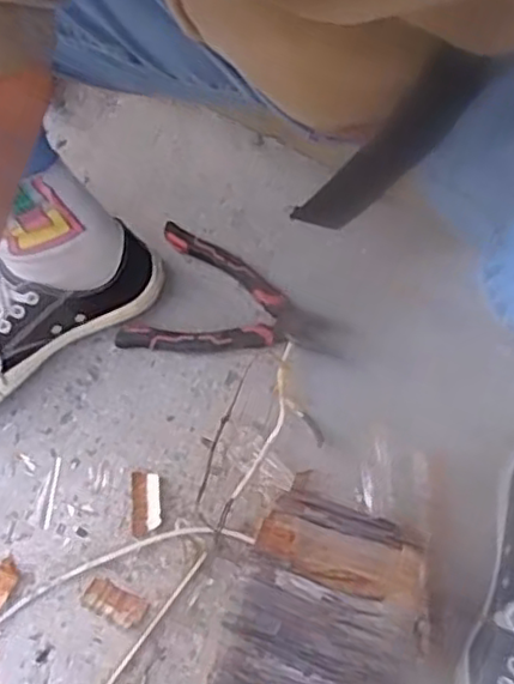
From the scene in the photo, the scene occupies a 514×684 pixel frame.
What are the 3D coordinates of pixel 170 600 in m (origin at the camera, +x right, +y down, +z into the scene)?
(-0.065, 0.193, 0.578)

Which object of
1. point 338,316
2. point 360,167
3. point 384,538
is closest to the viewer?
point 360,167

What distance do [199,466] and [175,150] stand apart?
1.026ft

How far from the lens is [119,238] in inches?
24.17

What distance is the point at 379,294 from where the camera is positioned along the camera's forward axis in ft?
2.14

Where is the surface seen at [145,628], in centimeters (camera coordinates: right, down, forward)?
(-8.3, 21.1, 57.1)

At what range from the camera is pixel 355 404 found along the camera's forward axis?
0.63 meters

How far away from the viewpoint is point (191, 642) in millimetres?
571

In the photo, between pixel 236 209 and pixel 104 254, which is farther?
pixel 236 209

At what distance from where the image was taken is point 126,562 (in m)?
0.59

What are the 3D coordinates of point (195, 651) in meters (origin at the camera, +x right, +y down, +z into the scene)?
(-0.045, 0.227, 0.570)

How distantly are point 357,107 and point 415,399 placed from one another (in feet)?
0.97

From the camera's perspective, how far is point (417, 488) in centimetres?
60.2

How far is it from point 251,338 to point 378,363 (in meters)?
0.11

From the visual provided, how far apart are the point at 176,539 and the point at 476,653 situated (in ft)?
0.75

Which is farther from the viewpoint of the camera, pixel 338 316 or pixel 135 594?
pixel 338 316

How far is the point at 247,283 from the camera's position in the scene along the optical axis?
0.67 metres

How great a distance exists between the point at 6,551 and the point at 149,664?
14.0 cm

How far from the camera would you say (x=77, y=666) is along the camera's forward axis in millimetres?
564

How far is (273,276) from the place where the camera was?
0.66 m

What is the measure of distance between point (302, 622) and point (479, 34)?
30.5cm

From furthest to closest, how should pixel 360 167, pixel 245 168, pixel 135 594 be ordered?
pixel 245 168
pixel 135 594
pixel 360 167
